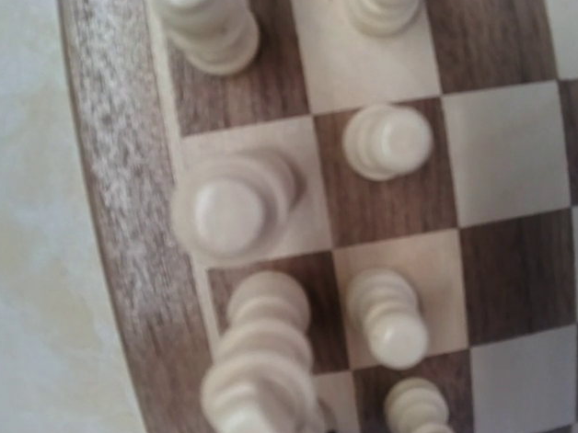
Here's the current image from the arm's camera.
> depth of the spot at <129, 336>
4.4 inches.
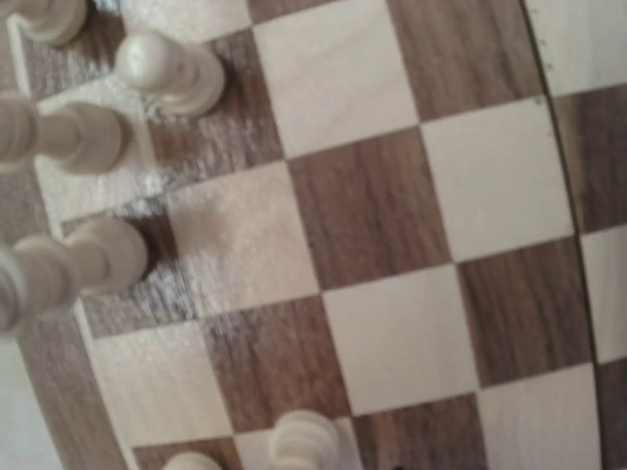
> depth of the spot at <586, 245>
4.0 inches.
